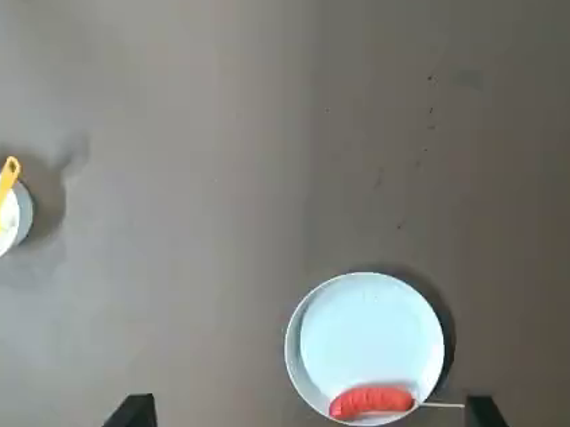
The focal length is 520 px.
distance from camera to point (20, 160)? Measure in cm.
about 65.5 cm
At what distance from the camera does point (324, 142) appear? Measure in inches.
about 23.6 in
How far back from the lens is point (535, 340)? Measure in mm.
about 579 mm
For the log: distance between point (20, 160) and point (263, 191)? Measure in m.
about 0.293 m
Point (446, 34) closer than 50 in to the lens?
yes
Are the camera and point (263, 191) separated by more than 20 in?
yes
